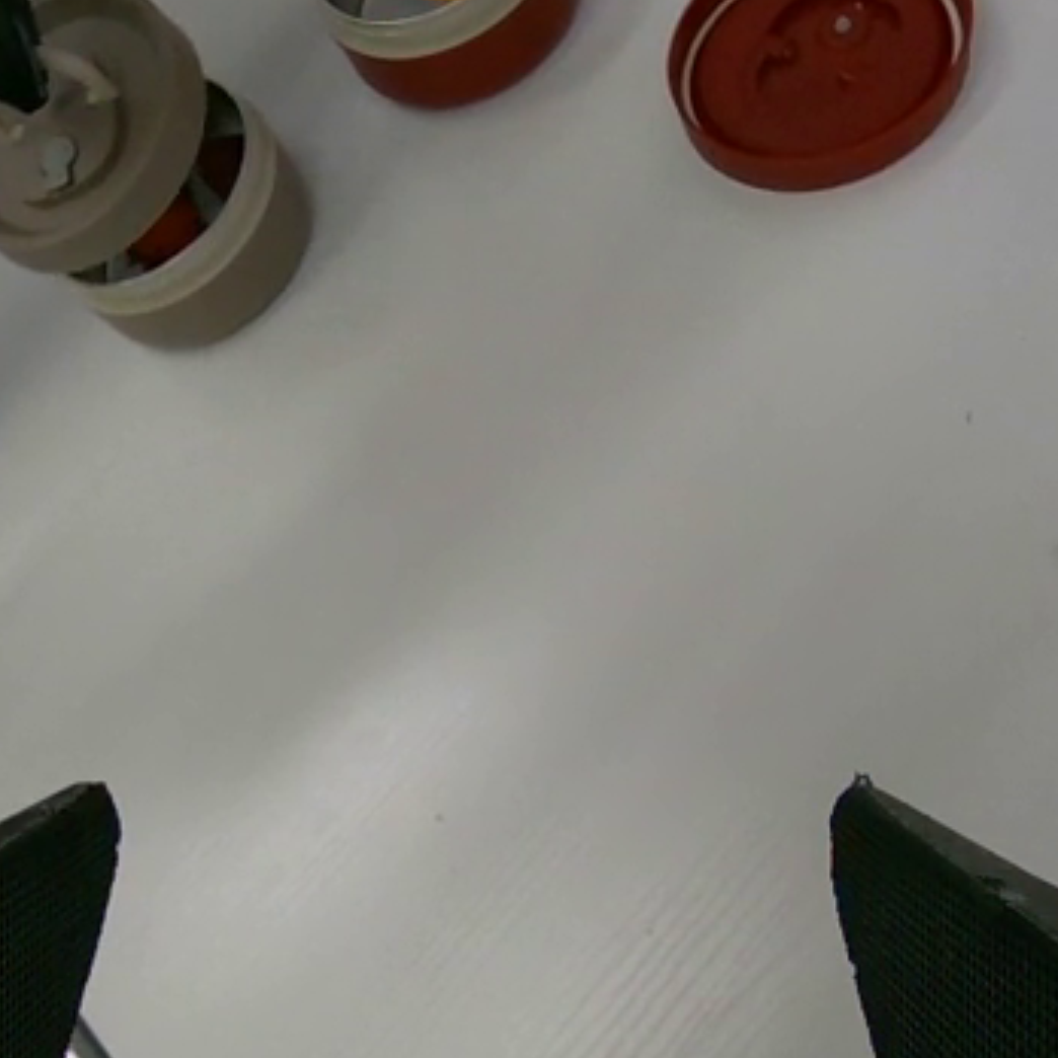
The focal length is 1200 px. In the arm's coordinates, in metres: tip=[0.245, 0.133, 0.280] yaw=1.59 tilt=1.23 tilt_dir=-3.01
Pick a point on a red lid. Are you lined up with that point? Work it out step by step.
Red lid: at (822, 47)
Spot straight below the gripper: (731, 963)
Offset right in the picture ≈ 0.063 m
Offset up in the picture ≈ 0.355 m
Picture right, in the arm's axes = (cos(yaw), sin(yaw)) = (cos(1.59), sin(1.59)) = (-0.019, 1.000)
Picture up, in the arm's axes = (-sin(yaw), cos(yaw)) = (-1.000, -0.019)
Move = offset right * picture right + offset up * picture up = 0.063 * (-0.019, 1.000) + 0.355 * (-1.000, -0.019) = (-0.356, 0.056) m
New position = tip + move = (0.245, 0.133) + (-0.356, 0.056) = (-0.111, 0.189) m
Distance to move = sqrt((-0.356)^2 + 0.056^2) = 0.360 m
Lined up (within 0.02 m)? 0.360 >= 0.02, so no
